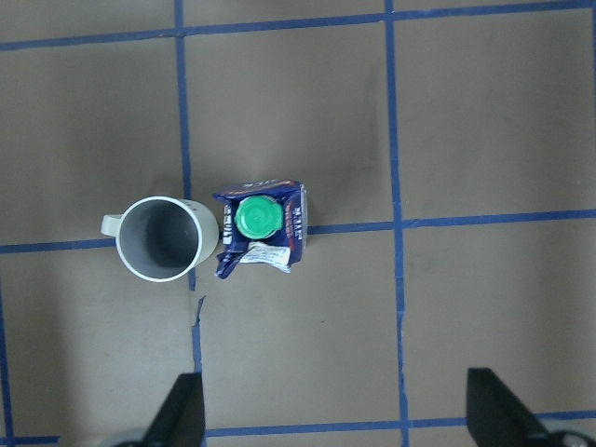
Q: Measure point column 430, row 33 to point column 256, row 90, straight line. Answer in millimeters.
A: 209
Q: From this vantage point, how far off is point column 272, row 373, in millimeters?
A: 518
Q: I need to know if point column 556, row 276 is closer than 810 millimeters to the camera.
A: Yes
